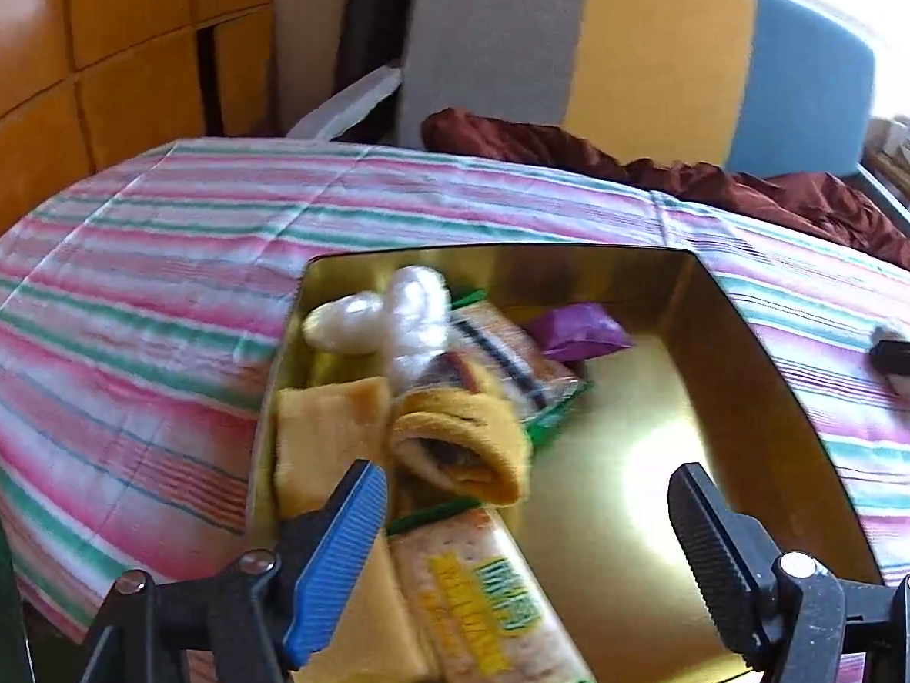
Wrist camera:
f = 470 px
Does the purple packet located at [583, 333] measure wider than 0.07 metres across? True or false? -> false
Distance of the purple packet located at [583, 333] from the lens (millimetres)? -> 280 millimetres
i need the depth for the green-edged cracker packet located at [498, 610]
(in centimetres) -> 16.7 centimetres
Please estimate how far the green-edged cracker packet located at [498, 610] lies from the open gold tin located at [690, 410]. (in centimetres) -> 18.3 centimetres
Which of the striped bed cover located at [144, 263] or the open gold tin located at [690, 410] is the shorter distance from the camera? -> the open gold tin
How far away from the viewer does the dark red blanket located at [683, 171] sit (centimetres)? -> 54.3 centimetres
